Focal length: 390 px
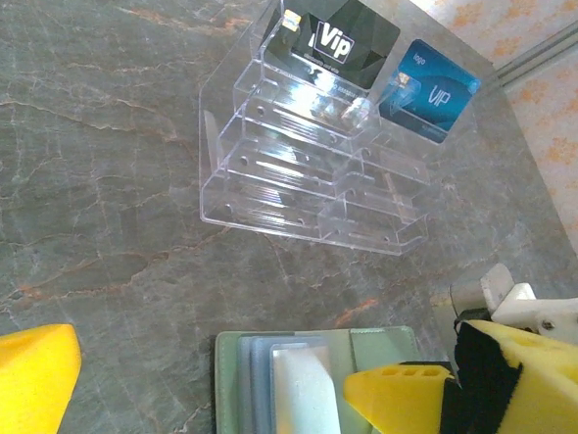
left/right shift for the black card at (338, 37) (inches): 2 right
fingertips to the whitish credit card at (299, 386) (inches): 6
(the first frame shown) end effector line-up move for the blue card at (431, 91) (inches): 5 right; 1 up
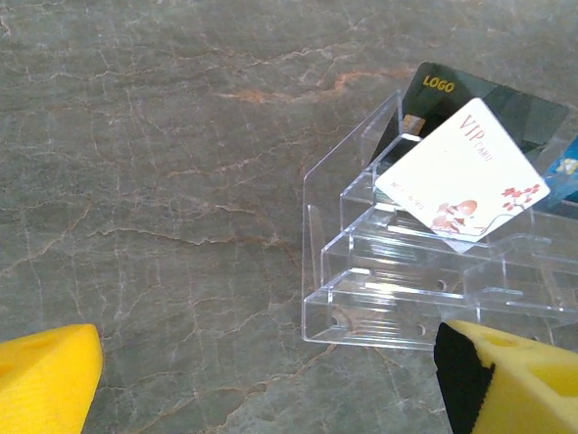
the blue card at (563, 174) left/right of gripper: right
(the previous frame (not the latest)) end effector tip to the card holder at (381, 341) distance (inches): 9
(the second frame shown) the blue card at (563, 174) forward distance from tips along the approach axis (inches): 5
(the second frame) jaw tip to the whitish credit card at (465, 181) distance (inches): 5
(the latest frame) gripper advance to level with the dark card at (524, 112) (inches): 5
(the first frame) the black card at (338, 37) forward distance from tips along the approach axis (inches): 7
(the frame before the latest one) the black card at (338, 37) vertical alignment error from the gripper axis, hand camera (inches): 2 up
